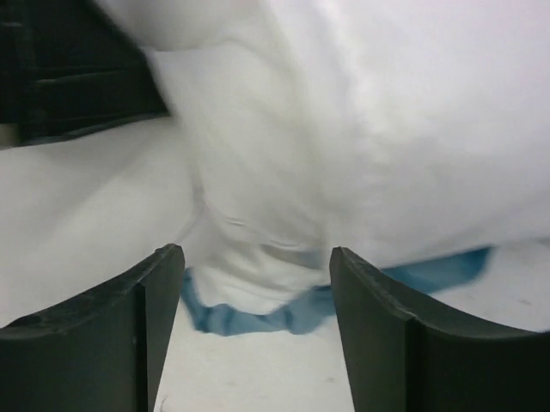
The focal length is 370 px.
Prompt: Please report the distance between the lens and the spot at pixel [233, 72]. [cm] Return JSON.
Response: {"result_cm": 15.8}

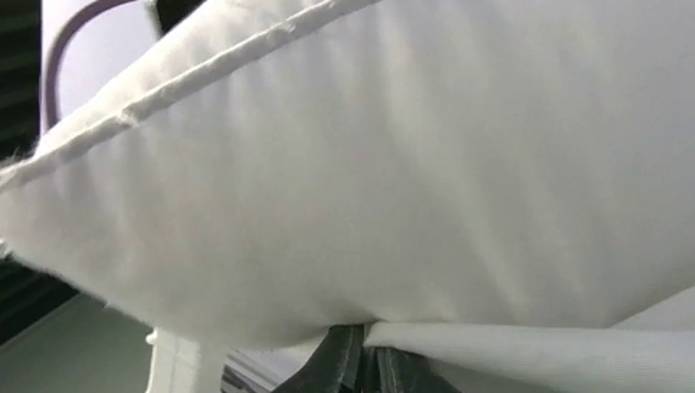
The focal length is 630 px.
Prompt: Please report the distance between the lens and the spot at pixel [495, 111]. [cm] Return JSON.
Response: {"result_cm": 12.3}

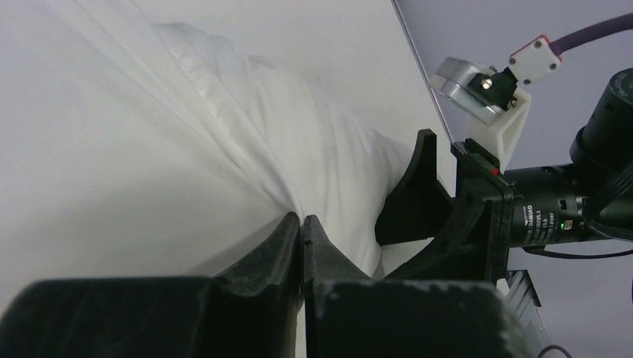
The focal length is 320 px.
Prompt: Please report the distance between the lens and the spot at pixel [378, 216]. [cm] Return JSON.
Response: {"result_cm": 29.0}

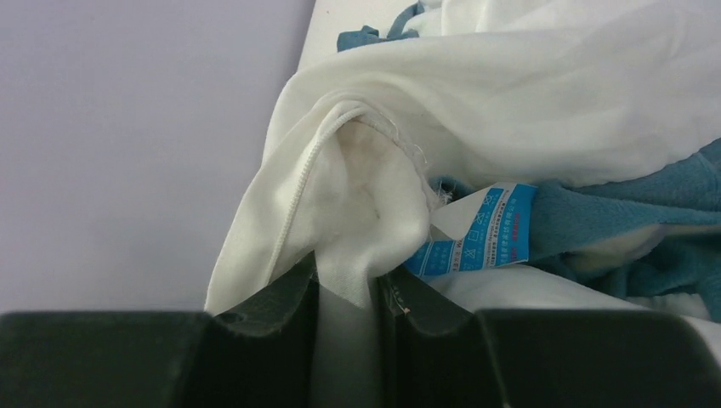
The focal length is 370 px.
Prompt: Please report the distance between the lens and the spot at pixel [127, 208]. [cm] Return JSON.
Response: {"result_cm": 60.5}

